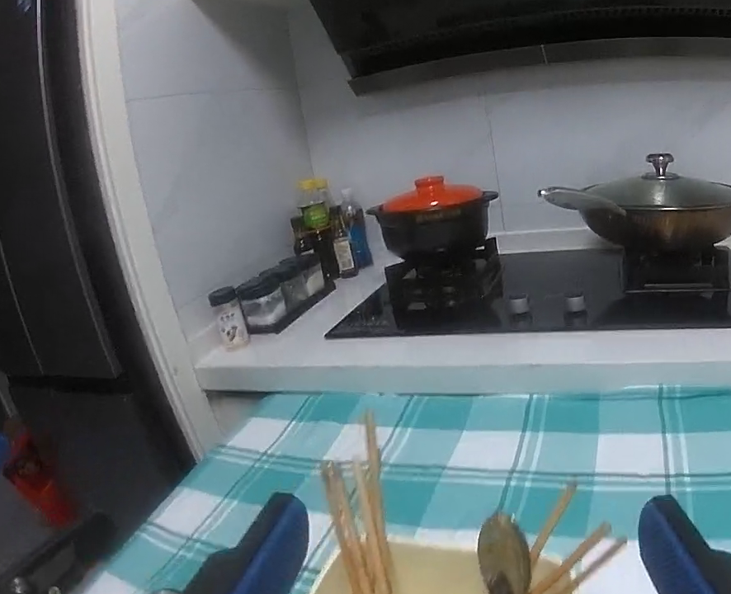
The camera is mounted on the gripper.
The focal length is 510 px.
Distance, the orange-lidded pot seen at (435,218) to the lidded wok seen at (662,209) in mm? About 386 mm.
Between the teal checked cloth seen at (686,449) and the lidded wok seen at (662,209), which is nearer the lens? The teal checked cloth.
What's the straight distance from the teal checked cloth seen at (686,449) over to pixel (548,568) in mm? About 320 mm.
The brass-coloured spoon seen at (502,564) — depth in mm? About 233 mm.
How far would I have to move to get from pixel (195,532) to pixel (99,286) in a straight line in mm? About 520 mm.
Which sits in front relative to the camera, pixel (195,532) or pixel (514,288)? Pixel (195,532).
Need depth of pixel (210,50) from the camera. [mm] About 968 mm.
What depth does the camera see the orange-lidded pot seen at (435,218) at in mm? About 881 mm.
